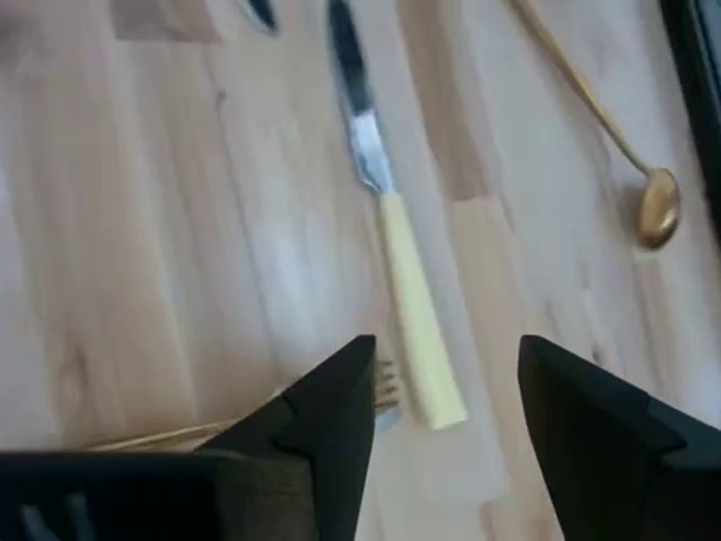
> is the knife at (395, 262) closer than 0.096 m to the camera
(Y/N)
N
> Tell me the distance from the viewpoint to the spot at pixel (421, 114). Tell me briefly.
The depth is 0.251 m.
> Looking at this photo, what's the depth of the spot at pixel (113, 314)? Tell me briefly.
0.188 m, roughly.
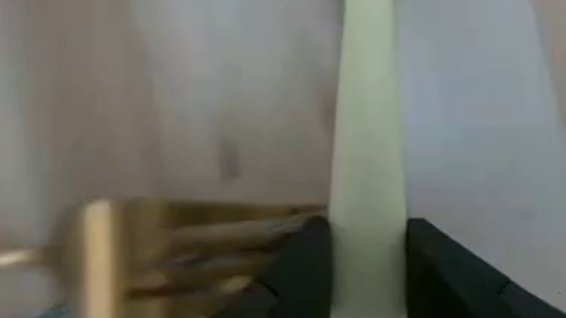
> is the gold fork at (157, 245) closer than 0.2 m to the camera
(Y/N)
Y
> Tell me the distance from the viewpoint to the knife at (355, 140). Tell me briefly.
The depth is 0.105 m.
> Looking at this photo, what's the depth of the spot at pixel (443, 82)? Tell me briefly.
0.118 m, roughly.
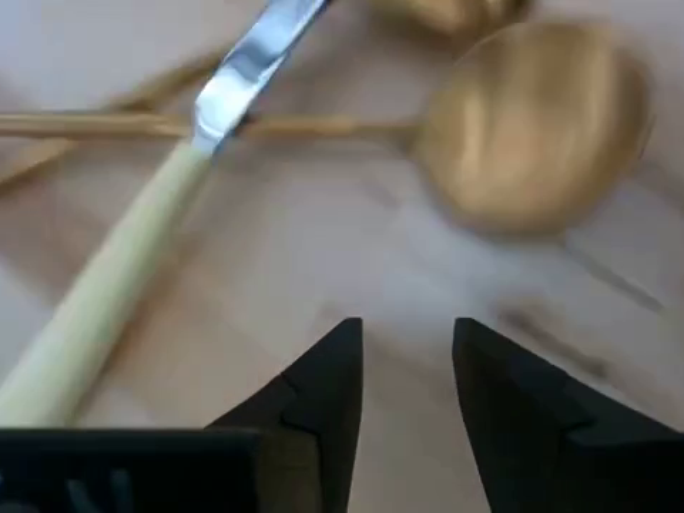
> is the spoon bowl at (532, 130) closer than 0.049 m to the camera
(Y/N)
N
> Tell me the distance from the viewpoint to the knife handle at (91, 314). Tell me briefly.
The depth is 0.125 m.
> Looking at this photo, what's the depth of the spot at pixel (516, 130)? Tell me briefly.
0.106 m, roughly.
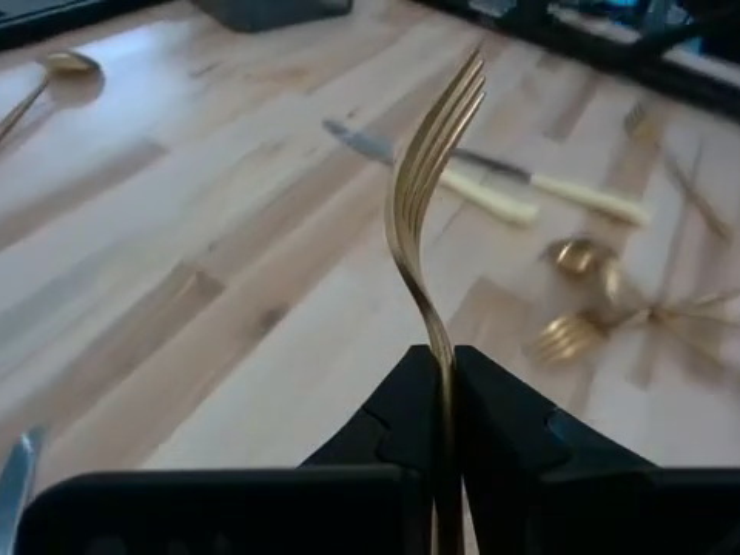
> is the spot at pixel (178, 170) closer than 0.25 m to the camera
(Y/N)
N
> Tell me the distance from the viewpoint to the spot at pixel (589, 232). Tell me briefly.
The depth is 0.421 m.
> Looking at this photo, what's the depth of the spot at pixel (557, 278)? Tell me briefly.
0.377 m, roughly.
